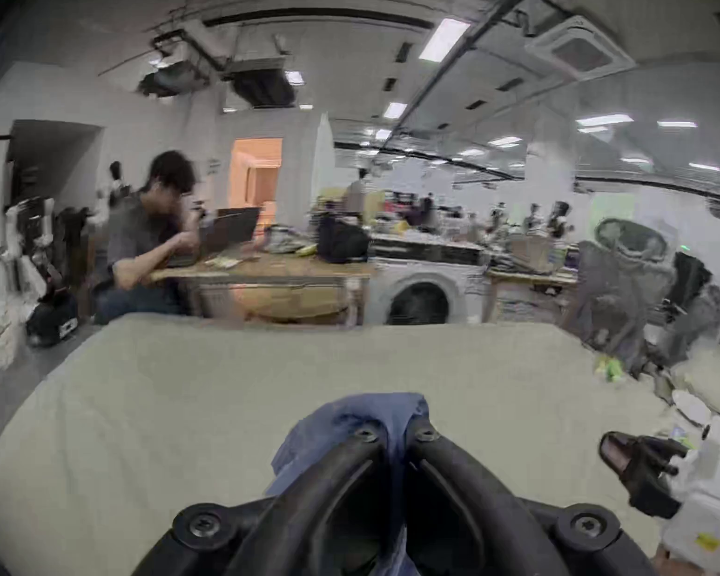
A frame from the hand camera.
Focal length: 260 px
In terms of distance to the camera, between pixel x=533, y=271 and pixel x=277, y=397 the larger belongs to pixel x=533, y=271.
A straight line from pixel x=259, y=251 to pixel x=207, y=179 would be 16.7 feet long.
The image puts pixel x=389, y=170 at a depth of 23.2 feet.
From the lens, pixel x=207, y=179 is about 15.8 feet away.
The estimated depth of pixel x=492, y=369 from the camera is 2.3 feet.
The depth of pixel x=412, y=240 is 4.0 feet.
